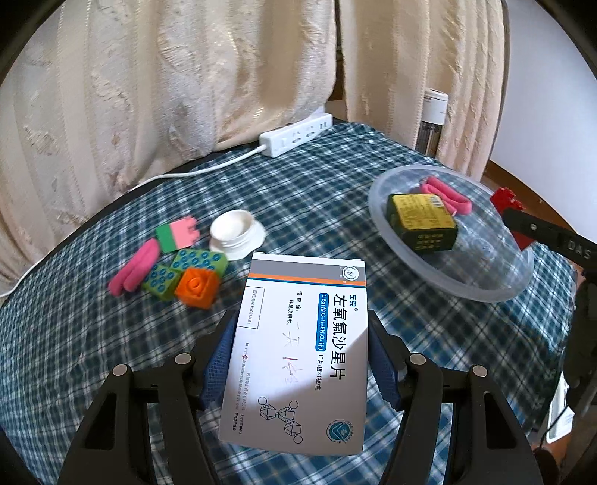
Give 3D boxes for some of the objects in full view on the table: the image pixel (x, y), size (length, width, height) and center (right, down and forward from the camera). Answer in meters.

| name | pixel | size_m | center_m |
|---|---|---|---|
| orange toy block | [197, 287] | [0.034, 0.032, 0.022] | [-0.092, 0.044, 0.197] |

